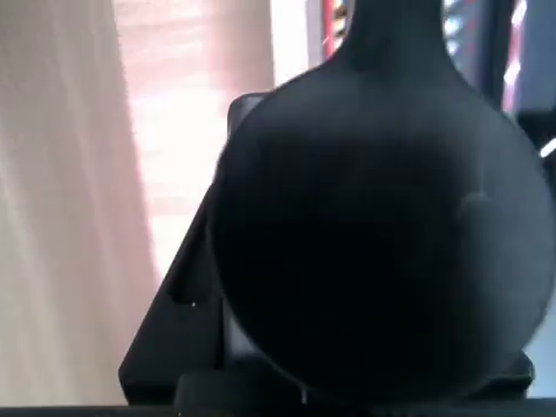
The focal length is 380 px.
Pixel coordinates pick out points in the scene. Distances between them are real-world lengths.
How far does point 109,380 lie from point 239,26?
48.2cm

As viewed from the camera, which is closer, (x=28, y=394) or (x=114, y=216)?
(x=28, y=394)

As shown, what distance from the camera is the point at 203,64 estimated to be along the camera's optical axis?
0.469 meters

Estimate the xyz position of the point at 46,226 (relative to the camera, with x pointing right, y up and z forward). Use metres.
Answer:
(-0.239, -0.018, 0.382)

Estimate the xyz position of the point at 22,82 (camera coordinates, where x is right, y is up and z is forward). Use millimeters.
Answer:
(-243, 120, 348)

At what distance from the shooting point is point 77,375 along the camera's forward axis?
431 mm

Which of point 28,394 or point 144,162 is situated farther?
point 144,162

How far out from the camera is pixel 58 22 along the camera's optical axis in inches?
15.39

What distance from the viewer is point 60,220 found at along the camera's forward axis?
401mm

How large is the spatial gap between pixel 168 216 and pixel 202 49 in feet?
0.761

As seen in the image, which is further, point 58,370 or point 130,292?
point 130,292

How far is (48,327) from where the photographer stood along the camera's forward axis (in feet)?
1.272

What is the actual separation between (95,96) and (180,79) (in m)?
0.105

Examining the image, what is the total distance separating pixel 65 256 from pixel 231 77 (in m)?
0.284

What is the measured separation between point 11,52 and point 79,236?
0.657 ft

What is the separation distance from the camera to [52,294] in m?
0.392

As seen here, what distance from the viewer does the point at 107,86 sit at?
0.471m

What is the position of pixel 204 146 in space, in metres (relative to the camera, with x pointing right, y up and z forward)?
(-0.097, 0.083, 0.499)

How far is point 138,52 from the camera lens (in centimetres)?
48.5

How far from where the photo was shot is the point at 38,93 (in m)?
0.368

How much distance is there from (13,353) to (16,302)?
0.048m
